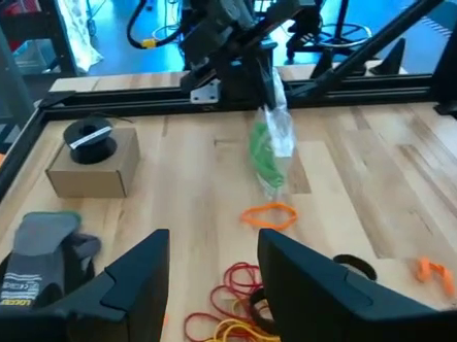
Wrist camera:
remaining fingertip advance to the small cardboard box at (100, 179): 33.5 centimeters.
the black spool at (94, 150) forward distance from tips along the tool axis: 34.6 centimeters.
L/R of the small cardboard box w.r.t. gripper: Left.
the black spool at (94, 150) sideways distance from gripper: 13.7 centimeters to the left.
